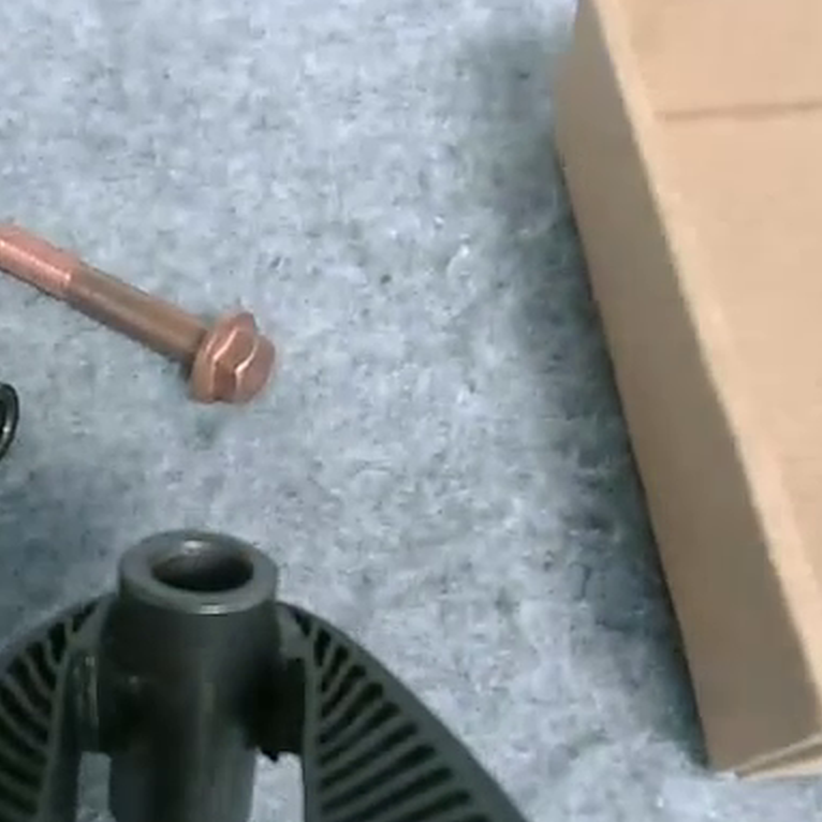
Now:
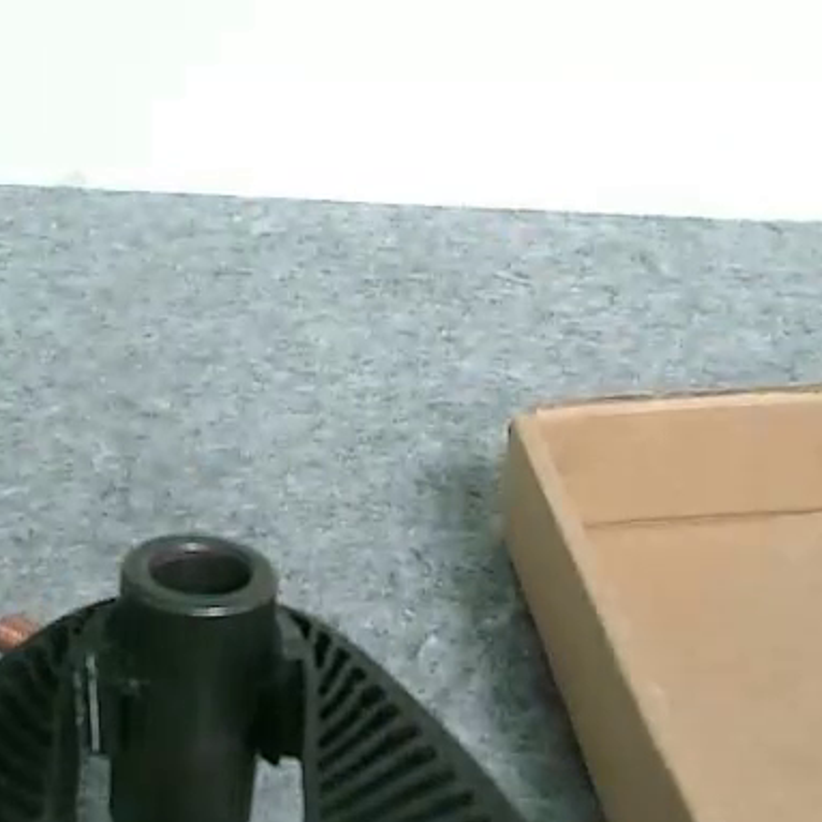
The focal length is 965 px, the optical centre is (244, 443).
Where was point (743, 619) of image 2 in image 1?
[810, 225]
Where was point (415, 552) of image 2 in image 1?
[449, 148]
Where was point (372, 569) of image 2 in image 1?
[400, 168]
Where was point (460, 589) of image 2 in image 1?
[497, 191]
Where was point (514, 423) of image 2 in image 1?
out of view
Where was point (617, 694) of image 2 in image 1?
[672, 317]
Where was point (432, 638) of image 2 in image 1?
[463, 249]
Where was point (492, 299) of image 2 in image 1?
out of view
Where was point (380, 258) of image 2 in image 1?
out of view
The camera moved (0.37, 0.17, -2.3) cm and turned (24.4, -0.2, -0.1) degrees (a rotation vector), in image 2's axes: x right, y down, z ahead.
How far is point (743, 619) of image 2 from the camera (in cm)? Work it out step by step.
Same point in image 1: (810, 225)
Lens distortion: small
With the camera's turn undone = (810, 225) rotated by (-24.4, 0.2, 0.1) degrees = (812, 643)
Shift in x = 812 − 743 = 69 px
Pixels from centre = 812 − 244 = 568 px
Depth = (focal length × move right − pixels from centre × move ahead) / shift = (965 × 0.37 − 568 × (-2.3)) / 69 = (357.05 − (-1306.4)) / 69 = 1663.45 / 69 = 24.1 cm
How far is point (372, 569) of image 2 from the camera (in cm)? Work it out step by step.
Same point in image 1: (400, 168)
Lens distortion: small
With the camera's turn undone = (400, 168) rotated by (-24.4, 0.2, 0.1) degrees = (399, 587)
Shift in x = 399 − 372 = 27 px
Pixels from centre = 399 − 244 = 155 px
Depth = (focal length × move right − pixels from centre × move ahead) / shift = (965 × 0.37 − 155 × (-2.3)) / 27 = (357.05 − (-356.5)) / 27 = 713.55 / 27 = 26.4 cm
